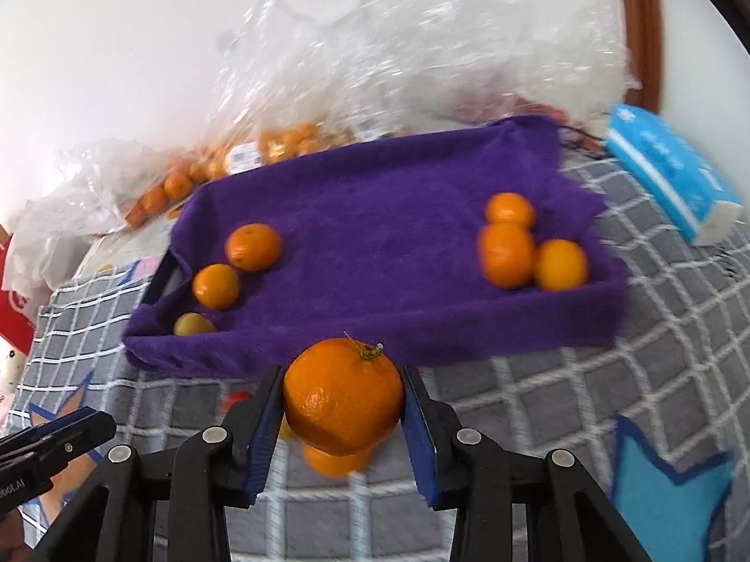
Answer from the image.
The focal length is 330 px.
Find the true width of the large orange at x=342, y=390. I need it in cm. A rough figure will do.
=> 4
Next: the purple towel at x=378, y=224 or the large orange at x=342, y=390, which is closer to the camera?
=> large orange
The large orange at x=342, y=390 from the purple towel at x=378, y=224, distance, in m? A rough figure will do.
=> 0.18
